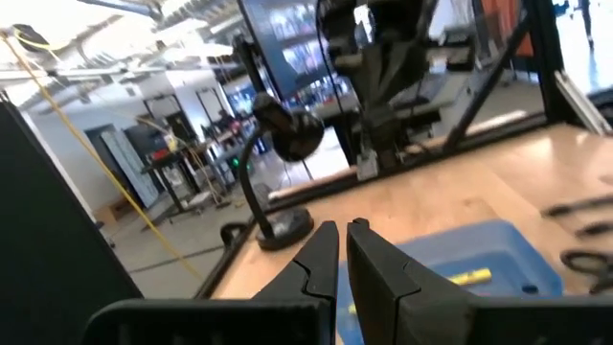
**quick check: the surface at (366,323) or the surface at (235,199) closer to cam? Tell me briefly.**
The surface at (366,323) is in front.

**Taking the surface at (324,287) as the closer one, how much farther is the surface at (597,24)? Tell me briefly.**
It's 3.18 m farther away.

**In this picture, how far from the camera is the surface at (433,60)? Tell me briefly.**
It's roughly 0.37 m from the lens.

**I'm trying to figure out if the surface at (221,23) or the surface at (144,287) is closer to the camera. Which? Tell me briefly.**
The surface at (144,287) is closest.

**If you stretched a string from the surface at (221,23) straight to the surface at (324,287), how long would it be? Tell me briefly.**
5.22 m or so.

